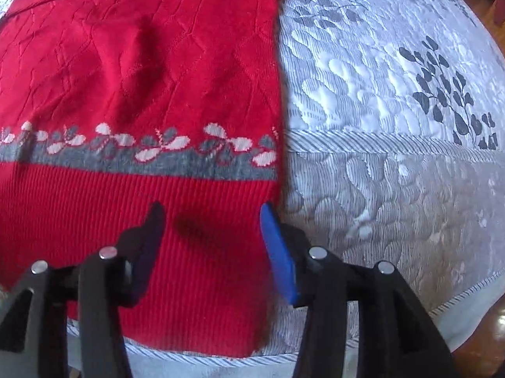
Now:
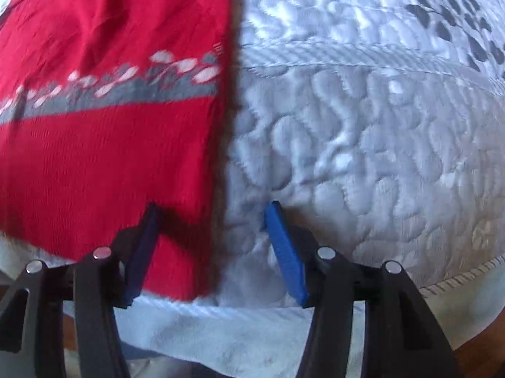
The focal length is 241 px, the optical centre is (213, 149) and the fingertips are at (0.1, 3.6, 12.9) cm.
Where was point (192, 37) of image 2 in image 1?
[246, 114]
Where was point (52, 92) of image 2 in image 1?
[73, 140]
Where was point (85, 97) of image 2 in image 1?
[122, 158]
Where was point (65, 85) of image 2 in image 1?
[93, 137]
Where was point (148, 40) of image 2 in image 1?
[197, 106]
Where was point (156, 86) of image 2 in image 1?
[212, 161]
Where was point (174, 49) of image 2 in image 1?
[227, 123]
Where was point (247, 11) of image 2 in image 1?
[291, 92]
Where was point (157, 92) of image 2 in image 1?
[213, 168]
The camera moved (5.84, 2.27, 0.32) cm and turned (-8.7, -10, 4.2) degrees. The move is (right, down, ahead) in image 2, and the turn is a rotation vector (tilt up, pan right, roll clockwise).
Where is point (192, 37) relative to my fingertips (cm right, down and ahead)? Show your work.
Match in image 1: (246, 114)
Lens distortion: small
Corrected for the turn = (246, 114) rotated by (8.7, 10, -4.2) degrees = (288, 69)
Disparity in x = 288 − 192 = 96 px
Pixels from centre = 288 − 213 = 75 px
Depth = (focal length × move right − pixels from centre × move ahead) ÷ disparity = (241 × 5.84 − 75 × 0.32) ÷ 96 = (1407.44 − 24) ÷ 96 = 1383.44 ÷ 96 = 14.4 cm
Right of the camera ≈ -1.4 cm
Down from the camera ≈ -7.2 cm
Offset = (right, down, depth) − fingertips = (-1.4, -7.2, 14.4) − (0.1, 3.6, 12.9) = (-1.5, -10.8, 1.5) cm
If I closed now, would that point be between the fingertips? no
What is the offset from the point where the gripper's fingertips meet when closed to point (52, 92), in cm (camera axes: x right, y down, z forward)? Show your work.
Match in image 1: (73, 140)
Lens distortion: too large to triangulate
Depth by eye ≈ 16.2 cm
Right of the camera ≈ -13.2 cm
Down from the camera ≈ -4.7 cm
Offset = (right, down, depth) − fingertips = (-13.2, -4.7, 16.2) − (0.1, 3.6, 12.9) = (-13.3, -8.3, 3.3) cm
If I closed now, would that point be between the fingertips? no
